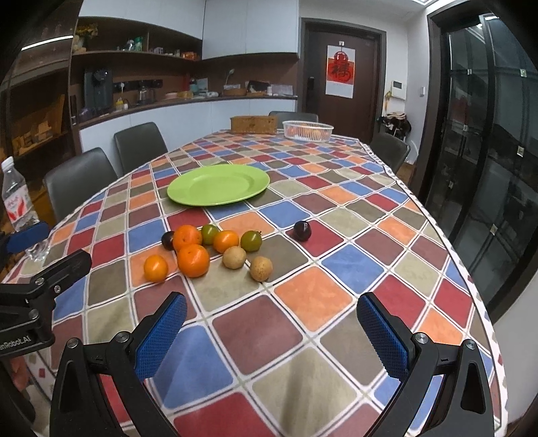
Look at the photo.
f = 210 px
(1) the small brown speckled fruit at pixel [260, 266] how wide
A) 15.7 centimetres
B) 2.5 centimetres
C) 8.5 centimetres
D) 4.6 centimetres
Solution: B)
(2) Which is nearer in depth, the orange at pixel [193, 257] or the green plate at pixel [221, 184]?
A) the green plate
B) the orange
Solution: B)
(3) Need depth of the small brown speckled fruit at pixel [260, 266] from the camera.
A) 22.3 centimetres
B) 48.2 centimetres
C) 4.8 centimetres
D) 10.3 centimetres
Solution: A)
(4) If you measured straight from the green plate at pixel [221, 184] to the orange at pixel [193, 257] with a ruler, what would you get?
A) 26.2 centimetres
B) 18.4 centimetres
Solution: A)
